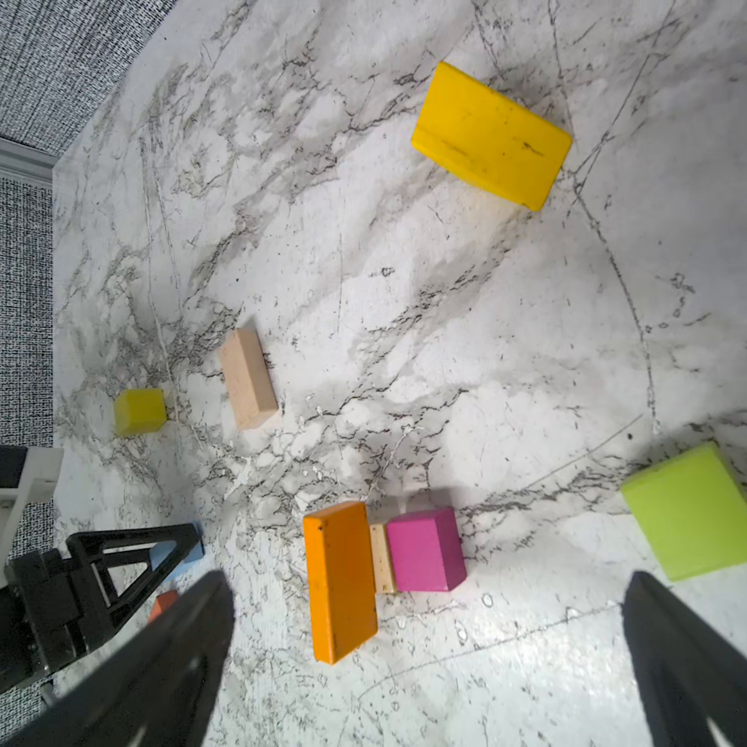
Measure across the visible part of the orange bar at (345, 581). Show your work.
Actual size ≈ 3.0 cm
Edges: (309, 585), (373, 579)
Size in the image = √((373 − 309)² + (585 − 579)²) = 64 px
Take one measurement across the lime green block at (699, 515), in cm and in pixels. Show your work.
Actual size ≈ 3.0 cm
Edges: (649, 543), (742, 492)
Size in the image = √((742 − 649)² + (543 − 492)²) = 106 px
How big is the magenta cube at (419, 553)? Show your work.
Actual size ≈ 3.3 cm
Edges: (391, 558), (461, 546)
Size in the image = √((461 − 391)² + (558 − 546)²) = 71 px
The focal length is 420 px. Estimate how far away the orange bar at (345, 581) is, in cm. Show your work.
Distance = focal length × actual size / size in the image = 420 × 3.0 / 64 = 19.7 cm
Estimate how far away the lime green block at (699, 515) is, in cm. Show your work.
Distance = focal length × actual size / size in the image = 420 × 3.0 / 106 = 11.9 cm
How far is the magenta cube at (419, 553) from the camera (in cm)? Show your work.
Distance = focal length × actual size / size in the image = 420 × 3.3 / 71 = 19.5 cm
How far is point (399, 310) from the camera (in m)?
0.214
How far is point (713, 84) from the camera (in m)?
0.136
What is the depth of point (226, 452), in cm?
31.3
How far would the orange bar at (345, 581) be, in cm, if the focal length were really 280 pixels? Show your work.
Distance = focal length × actual size / size in the image = 280 × 3.0 / 64 = 13.1 cm
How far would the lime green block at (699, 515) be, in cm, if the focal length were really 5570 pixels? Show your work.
Distance = focal length × actual size / size in the image = 5570 × 3.0 / 106 = 157.6 cm
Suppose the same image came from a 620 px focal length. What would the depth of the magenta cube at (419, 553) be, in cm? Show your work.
Distance = focal length × actual size / size in the image = 620 × 3.3 / 71 = 28.8 cm
